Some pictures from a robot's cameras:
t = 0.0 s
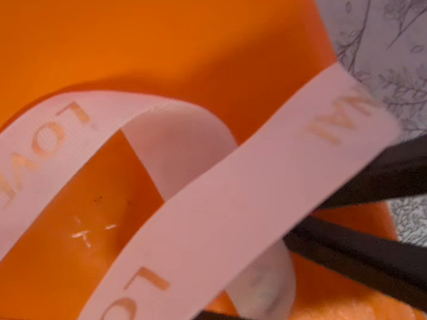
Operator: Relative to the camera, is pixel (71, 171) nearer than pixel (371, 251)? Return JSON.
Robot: {"estimate": true}
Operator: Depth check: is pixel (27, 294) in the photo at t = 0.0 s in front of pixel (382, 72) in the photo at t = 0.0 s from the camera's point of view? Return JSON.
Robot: {"estimate": true}
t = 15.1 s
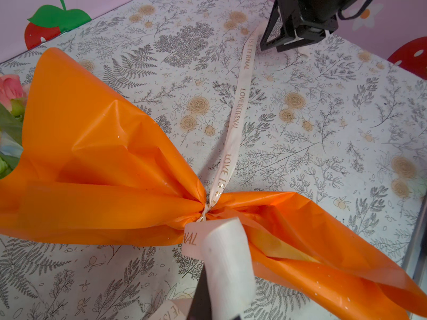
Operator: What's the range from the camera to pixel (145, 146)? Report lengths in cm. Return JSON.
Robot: {"estimate_cm": 20.6}
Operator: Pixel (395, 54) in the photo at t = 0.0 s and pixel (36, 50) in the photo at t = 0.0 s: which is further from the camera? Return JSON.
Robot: {"estimate": "pixel (395, 54) in the photo at t = 0.0 s"}
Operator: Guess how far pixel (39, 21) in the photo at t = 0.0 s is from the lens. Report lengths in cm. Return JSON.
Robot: {"estimate_cm": 10.9}
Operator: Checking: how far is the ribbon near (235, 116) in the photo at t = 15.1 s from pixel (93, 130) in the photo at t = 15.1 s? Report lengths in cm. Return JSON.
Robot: {"estimate_cm": 21.3}
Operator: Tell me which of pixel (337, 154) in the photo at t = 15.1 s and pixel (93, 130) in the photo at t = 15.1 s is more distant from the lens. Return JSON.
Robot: {"estimate": "pixel (337, 154) in the photo at t = 15.1 s"}
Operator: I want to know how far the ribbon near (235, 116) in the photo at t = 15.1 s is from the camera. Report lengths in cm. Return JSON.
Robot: {"estimate_cm": 31.7}
